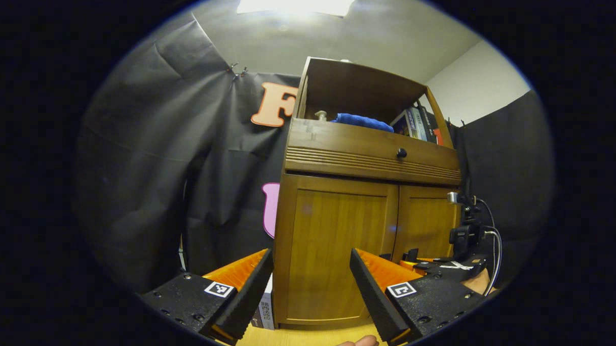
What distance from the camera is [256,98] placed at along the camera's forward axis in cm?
76.3

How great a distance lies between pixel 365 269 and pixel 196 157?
25.59 inches

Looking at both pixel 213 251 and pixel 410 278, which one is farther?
pixel 213 251

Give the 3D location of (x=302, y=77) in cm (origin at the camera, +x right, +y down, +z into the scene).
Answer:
(-2.1, -38.0, 47.3)

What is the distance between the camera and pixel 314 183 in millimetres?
330

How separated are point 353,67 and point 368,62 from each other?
4.246 feet

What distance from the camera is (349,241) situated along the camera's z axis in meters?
0.31

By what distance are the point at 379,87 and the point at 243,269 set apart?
845 millimetres

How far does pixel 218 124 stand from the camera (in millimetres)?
643

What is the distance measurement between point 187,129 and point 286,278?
2.123 feet

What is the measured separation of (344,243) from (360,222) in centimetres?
6.3

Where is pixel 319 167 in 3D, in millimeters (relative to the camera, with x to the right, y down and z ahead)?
(25, -14, 334)

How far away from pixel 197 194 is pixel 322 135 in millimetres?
534

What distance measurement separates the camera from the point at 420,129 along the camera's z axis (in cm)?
51.0

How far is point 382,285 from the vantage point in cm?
7.2

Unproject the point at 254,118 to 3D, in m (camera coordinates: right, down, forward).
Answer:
(-0.268, -0.310, 0.739)

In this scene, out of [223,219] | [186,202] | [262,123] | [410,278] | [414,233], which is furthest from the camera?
[262,123]

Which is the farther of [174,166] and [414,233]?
[174,166]

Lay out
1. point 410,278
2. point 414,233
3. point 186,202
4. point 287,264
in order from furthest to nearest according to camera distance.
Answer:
point 186,202
point 414,233
point 287,264
point 410,278

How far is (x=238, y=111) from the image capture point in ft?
2.42

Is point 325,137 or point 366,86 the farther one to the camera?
point 366,86

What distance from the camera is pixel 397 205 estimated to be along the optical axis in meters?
0.33

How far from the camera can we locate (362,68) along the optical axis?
0.53 metres
